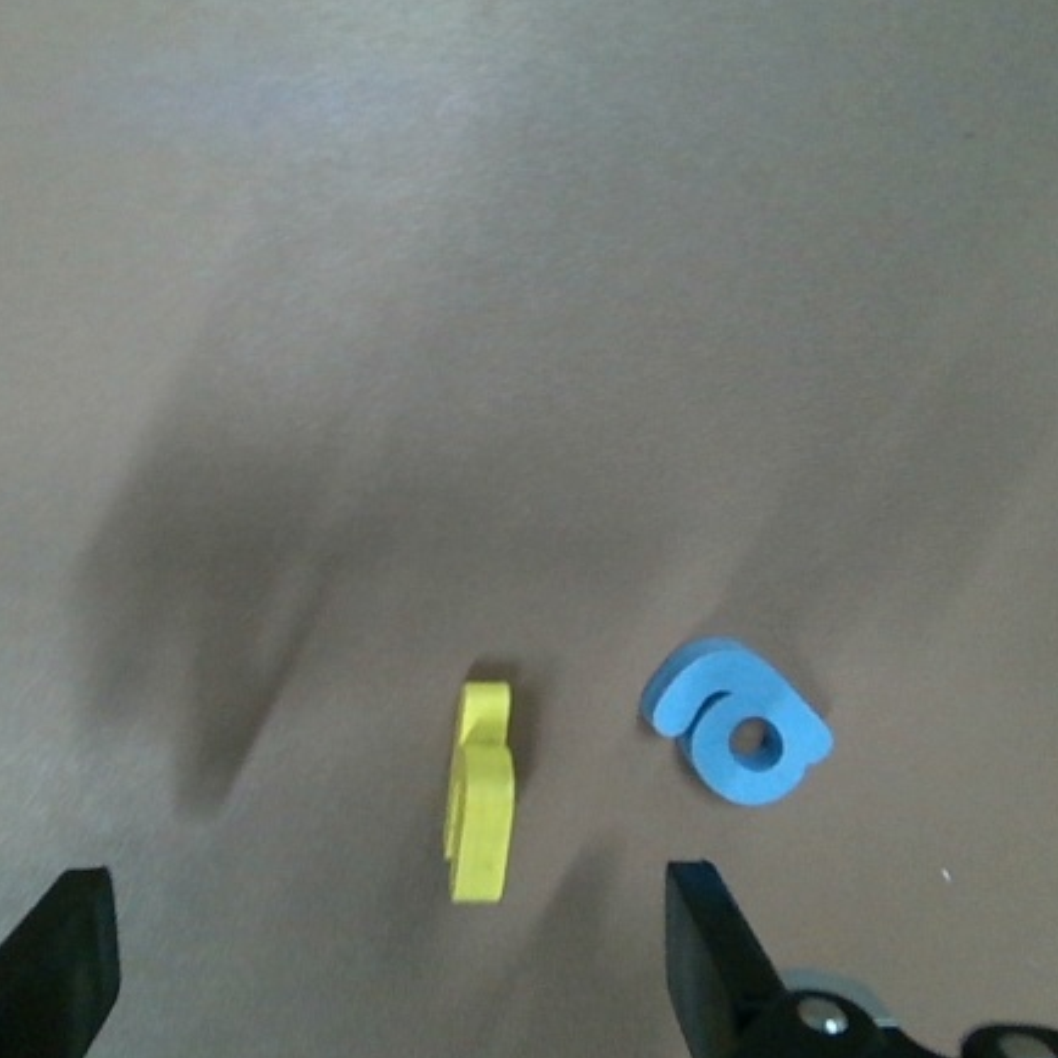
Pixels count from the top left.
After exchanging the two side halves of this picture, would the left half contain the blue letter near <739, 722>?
yes
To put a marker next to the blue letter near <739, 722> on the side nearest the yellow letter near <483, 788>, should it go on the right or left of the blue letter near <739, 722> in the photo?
left
